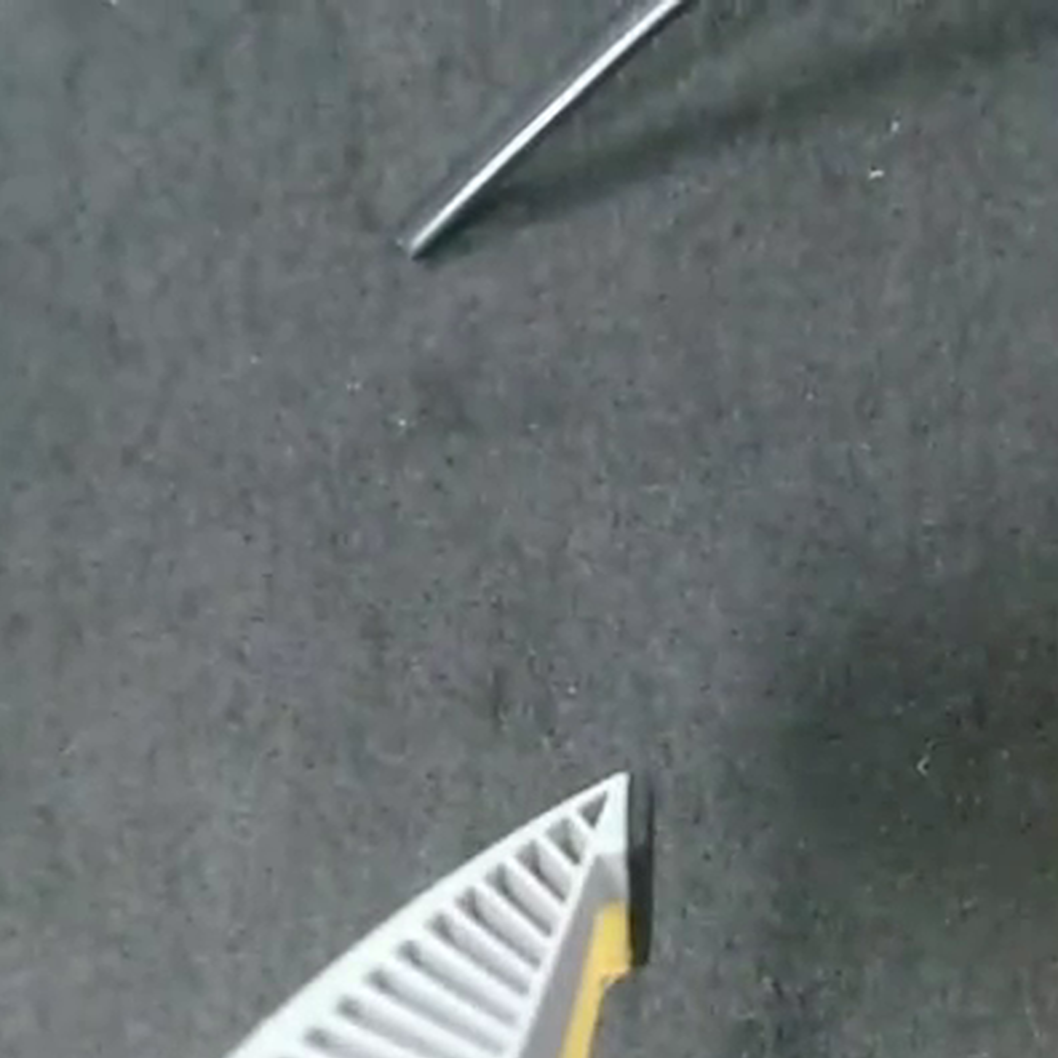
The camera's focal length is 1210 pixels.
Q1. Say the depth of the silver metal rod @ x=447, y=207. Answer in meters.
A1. Approximately 0.154 metres

